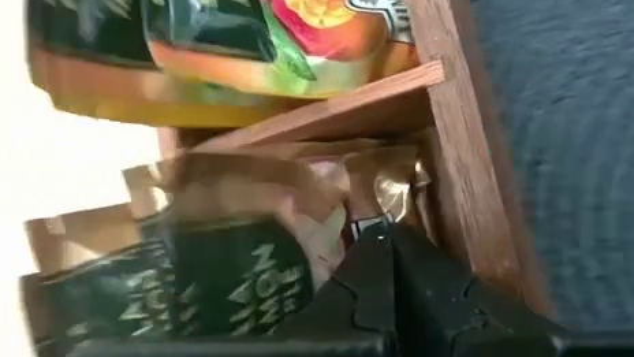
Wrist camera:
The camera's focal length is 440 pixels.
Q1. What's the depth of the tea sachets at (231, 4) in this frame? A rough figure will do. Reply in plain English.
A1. In this image, the depth of the tea sachets at (231, 4) is roughly 0.10 m.

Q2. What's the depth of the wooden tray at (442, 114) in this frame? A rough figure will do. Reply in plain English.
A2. In this image, the depth of the wooden tray at (442, 114) is roughly 0.08 m.

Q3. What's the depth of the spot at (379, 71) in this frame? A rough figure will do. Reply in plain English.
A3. In this image, the depth of the spot at (379, 71) is roughly 0.10 m.

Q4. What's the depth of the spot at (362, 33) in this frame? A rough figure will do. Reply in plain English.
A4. In this image, the depth of the spot at (362, 33) is roughly 0.10 m.

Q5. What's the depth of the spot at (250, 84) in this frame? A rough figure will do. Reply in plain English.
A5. In this image, the depth of the spot at (250, 84) is roughly 0.10 m.

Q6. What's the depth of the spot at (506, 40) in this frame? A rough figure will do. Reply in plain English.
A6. In this image, the depth of the spot at (506, 40) is roughly 0.09 m.

